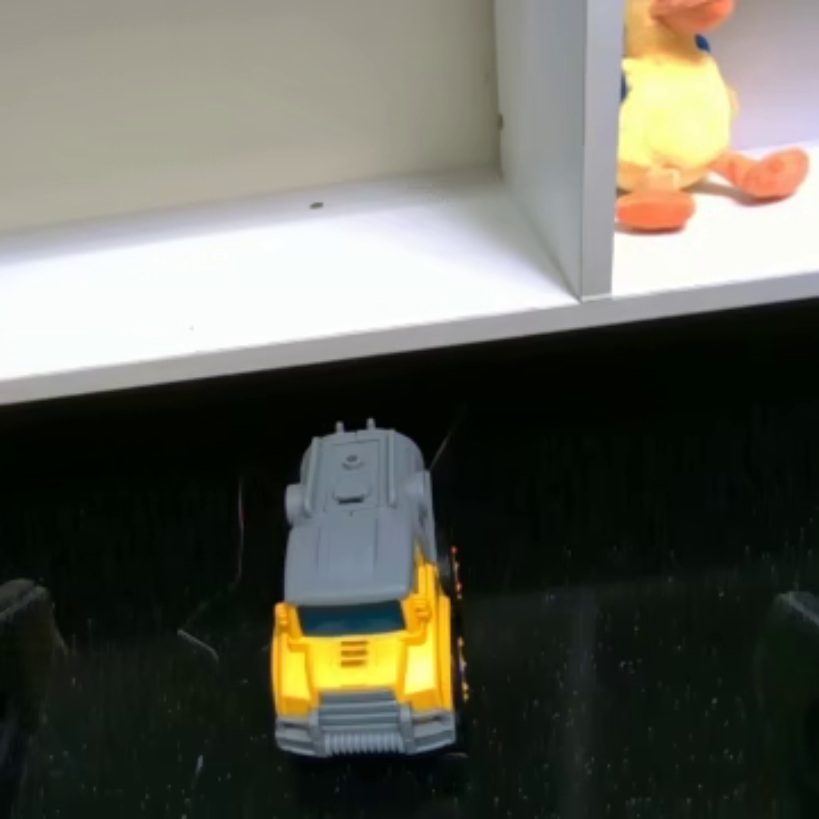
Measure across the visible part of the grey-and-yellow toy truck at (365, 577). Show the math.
Real span ≈ 11.1 cm
Edges: (361, 431), (370, 752)
Apparent span = √((370 - 361)² + (752 - 431)²) = 321 px
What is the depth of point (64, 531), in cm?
36.9
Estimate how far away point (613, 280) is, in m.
0.305
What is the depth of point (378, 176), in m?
0.458
